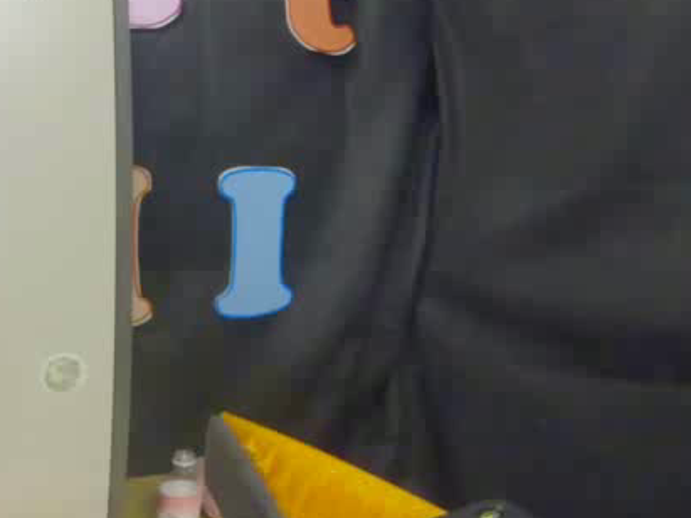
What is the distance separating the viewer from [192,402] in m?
1.08

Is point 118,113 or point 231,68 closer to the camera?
point 118,113

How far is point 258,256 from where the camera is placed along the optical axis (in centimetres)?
106.9

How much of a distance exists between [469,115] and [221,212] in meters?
0.54

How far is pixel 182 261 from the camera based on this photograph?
3.323 ft

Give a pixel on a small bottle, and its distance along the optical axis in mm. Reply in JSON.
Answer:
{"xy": [175, 502], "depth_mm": 662}

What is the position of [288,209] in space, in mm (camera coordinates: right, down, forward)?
(-117, -113, 1097)

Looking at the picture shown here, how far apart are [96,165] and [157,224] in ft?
1.72

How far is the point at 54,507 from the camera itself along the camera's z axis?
458mm

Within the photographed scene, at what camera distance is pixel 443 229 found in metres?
1.05

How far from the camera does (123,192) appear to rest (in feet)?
1.58

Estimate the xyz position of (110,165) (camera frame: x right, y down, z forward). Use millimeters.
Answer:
(-224, -103, 474)

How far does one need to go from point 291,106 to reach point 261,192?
0.701 feet

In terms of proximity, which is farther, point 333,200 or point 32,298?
point 333,200

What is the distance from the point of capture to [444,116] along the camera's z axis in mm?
1048

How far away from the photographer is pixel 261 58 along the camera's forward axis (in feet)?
3.39

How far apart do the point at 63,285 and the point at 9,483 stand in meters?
0.25

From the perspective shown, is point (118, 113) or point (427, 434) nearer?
point (118, 113)
